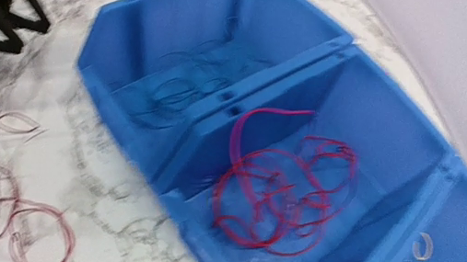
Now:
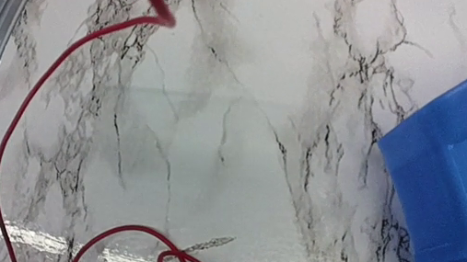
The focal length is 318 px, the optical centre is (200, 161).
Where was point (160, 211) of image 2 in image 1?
[23, 128]
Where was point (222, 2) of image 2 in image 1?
[41, 62]
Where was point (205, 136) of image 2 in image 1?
[36, 104]
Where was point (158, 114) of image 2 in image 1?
[21, 102]
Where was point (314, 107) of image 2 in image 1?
[72, 87]
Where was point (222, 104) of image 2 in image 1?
[41, 94]
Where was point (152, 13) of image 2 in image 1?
[17, 71]
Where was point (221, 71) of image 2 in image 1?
[41, 84]
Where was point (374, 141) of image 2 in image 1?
hidden
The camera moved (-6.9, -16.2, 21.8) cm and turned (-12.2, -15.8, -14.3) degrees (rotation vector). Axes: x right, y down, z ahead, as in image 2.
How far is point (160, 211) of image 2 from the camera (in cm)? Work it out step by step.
Same point in image 1: (23, 128)
Lens distortion: too large to triangulate
Estimated depth: about 12.0 cm
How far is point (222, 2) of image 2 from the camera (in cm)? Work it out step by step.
Same point in image 1: (41, 62)
Lens distortion: too large to triangulate
Estimated depth: about 14.4 cm
